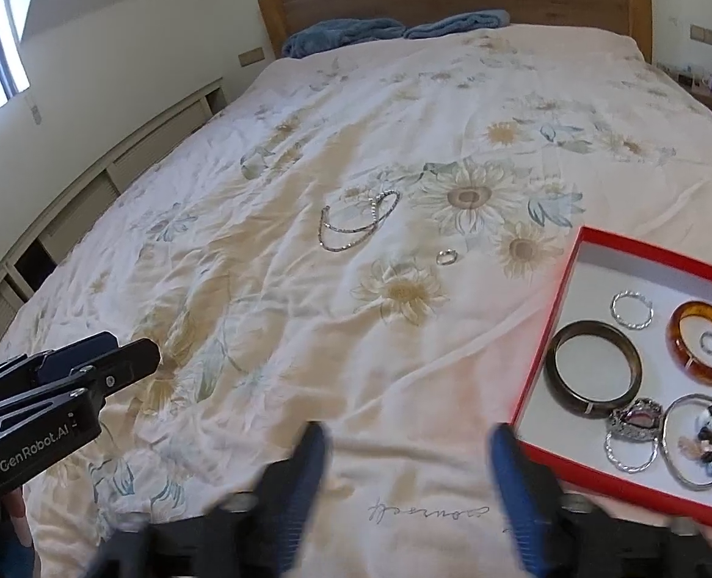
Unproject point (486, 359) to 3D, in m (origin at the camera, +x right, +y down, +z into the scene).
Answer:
(0.096, 0.051, 0.263)

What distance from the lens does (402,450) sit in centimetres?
23.1

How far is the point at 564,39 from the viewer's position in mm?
963

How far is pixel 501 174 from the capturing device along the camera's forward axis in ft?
1.396

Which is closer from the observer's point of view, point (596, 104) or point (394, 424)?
point (394, 424)

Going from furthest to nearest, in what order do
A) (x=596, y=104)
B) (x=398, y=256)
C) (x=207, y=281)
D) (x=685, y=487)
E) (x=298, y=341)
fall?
(x=596, y=104) → (x=207, y=281) → (x=398, y=256) → (x=298, y=341) → (x=685, y=487)

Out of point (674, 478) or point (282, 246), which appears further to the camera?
point (282, 246)

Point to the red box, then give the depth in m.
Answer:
(594, 290), 0.273 m

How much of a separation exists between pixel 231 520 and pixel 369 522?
0.167 m

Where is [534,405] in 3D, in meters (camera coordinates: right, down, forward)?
(0.119, 0.077, 0.223)

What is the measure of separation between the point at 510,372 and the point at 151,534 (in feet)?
0.804

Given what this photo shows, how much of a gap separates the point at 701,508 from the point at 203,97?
8.073ft

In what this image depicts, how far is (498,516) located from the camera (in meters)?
0.175

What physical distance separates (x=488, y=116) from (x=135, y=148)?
167.4cm

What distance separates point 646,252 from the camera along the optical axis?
24.8cm

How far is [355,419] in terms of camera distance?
26.2 centimetres

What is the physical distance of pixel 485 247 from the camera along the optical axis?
1.129 feet

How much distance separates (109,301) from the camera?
1.577 ft
